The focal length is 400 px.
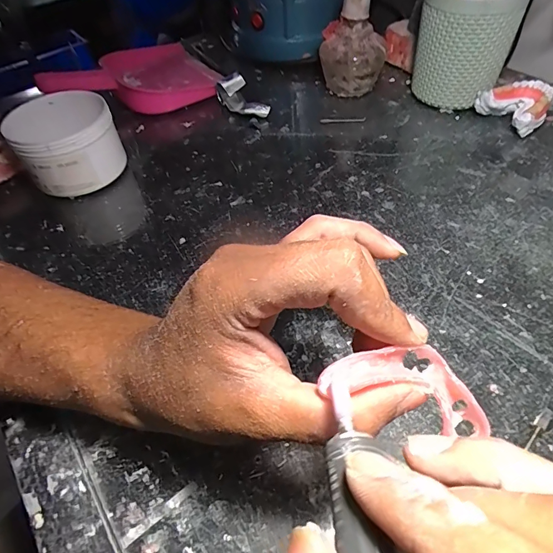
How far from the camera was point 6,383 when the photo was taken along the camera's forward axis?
209 millimetres

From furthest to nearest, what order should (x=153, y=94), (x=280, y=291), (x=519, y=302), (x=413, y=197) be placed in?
1. (x=153, y=94)
2. (x=413, y=197)
3. (x=519, y=302)
4. (x=280, y=291)

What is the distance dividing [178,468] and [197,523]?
0.029m

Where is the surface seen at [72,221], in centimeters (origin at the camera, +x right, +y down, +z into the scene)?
(-18.4, -5.0, 36.2)

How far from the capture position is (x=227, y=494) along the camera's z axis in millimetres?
212

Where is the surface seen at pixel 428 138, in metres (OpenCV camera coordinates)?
(0.155, -0.141, 0.408)

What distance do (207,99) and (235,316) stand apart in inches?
16.39

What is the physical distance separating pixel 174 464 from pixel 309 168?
0.281 metres

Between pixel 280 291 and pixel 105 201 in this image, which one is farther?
pixel 105 201

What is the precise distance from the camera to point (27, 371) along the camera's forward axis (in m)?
0.204

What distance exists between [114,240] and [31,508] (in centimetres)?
19.8

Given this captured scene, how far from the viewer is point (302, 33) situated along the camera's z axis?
508 millimetres

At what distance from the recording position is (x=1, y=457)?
1.164 m

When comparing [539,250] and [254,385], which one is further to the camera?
[539,250]

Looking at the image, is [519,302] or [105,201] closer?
[519,302]

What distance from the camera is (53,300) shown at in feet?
0.737

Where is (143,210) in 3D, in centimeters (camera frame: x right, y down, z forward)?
(-12.1, -6.0, 36.6)

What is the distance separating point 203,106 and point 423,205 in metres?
0.289

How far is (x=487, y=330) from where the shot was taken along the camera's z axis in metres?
0.264

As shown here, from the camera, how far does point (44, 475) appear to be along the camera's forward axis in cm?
22.6

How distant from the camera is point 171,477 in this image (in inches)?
8.63

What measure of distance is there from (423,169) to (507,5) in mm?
156

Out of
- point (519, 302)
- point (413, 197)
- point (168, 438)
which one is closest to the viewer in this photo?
point (168, 438)
